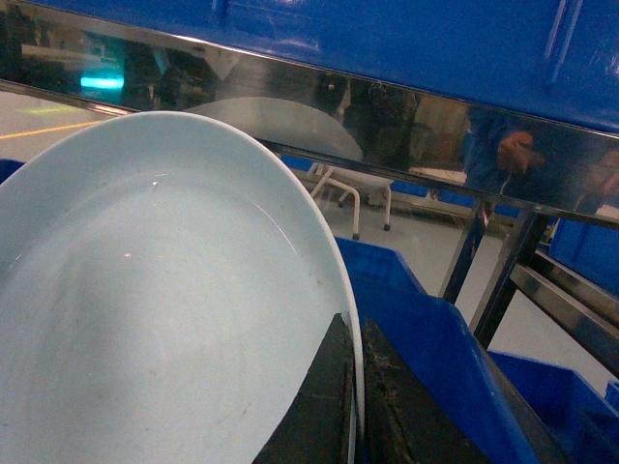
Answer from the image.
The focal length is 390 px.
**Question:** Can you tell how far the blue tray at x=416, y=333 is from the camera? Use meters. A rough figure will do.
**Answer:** 0.61 m

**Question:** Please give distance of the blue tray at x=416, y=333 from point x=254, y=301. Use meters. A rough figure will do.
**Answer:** 0.53 m

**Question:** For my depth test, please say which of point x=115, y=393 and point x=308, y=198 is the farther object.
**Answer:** point x=115, y=393

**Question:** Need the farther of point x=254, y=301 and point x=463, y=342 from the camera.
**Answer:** point x=463, y=342

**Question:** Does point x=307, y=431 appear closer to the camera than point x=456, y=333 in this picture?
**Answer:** yes

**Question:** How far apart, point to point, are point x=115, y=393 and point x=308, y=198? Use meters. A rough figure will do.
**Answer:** 0.09 m

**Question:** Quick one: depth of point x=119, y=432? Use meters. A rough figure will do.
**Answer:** 0.12 m

